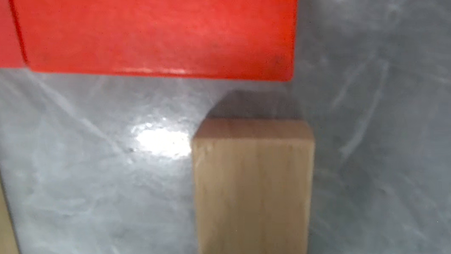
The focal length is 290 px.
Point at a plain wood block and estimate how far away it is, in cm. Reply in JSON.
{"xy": [252, 158], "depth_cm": 6.7}
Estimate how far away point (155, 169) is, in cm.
8.8
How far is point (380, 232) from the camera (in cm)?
9.1
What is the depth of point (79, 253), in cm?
10.1
